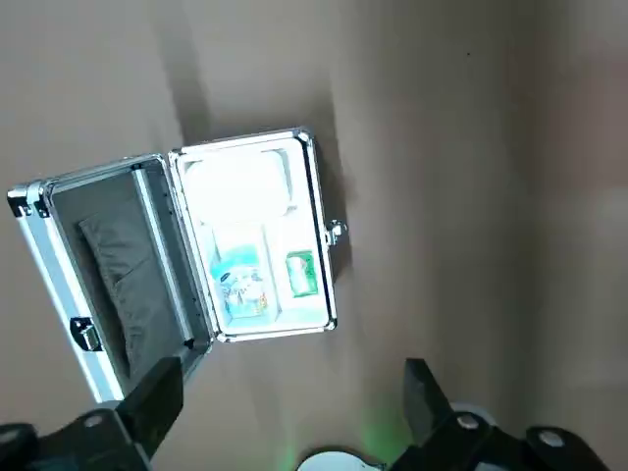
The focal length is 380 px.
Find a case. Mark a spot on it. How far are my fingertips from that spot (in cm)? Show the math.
Where the fingertips would meet: pixel (295, 364), depth ~ 15.6 cm
Case: pixel (182, 250), depth ~ 46.8 cm
Forward = object depth - fingertip depth = 46.8 - 15.6 = 31.2 cm
Right of the fingertips ~ -15.6 cm
Down from the fingertips ~ -3.9 cm
Straight-line distance = sqrt(forward**2 + right**2 + down**2) = sqrt(31.2**2 + (-15.6)**2 + (-3.9)**2) = 35.1 cm
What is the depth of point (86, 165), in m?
0.55
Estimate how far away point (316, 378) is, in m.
0.67
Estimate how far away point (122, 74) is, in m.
0.51
